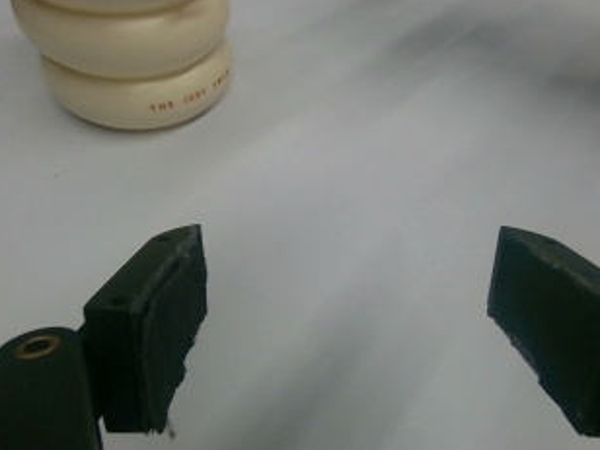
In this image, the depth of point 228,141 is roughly 0.24 metres.
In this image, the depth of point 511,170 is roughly 0.25 metres.
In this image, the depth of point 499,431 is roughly 0.16 metres.
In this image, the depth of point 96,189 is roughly 0.21 metres.
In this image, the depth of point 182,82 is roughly 0.22 metres.
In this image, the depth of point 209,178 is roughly 0.22 metres.
